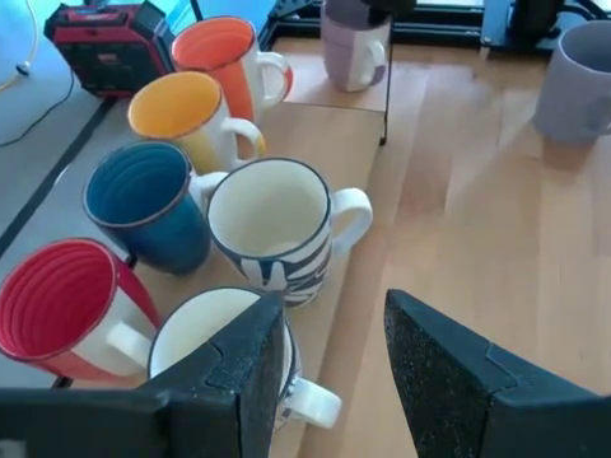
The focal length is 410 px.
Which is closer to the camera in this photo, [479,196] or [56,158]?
[479,196]

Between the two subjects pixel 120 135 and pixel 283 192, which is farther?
pixel 120 135

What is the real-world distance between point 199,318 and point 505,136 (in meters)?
0.417

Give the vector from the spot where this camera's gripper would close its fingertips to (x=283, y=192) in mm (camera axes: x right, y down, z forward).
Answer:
(-23, -46, 185)

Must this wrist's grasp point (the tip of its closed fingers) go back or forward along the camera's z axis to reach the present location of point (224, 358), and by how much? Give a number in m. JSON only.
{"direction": "back", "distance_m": 0.042}

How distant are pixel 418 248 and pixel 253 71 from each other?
0.241 metres

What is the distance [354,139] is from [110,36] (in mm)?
1675

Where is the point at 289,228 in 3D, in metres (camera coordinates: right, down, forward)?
(-0.012, 0.000, 0.301)

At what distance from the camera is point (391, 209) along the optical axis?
45.2 cm

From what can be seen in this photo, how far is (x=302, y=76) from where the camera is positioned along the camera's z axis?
593mm

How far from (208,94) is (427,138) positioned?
0.883ft

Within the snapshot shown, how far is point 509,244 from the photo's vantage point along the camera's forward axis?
0.411 meters

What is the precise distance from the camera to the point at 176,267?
36.0cm

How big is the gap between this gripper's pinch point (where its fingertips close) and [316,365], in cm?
23.4

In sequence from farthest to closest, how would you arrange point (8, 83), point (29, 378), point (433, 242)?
1. point (8, 83)
2. point (29, 378)
3. point (433, 242)

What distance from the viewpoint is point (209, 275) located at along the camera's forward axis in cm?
38.1

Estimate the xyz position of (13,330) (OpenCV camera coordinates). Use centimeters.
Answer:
(-19.5, 6.7, 26.7)

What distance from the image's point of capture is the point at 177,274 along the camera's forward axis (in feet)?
1.228

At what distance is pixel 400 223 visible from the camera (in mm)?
440

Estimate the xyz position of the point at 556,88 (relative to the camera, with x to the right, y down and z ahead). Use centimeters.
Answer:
(26.2, -14.7, 43.4)

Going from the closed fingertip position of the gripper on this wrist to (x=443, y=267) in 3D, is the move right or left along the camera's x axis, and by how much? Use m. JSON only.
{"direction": "right", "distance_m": 0.128}

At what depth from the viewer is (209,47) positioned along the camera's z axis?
0.418 m

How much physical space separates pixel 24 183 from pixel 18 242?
33.0 centimetres

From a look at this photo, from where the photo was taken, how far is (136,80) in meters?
1.907

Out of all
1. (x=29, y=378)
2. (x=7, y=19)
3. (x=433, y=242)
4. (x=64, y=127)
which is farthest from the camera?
(x=7, y=19)
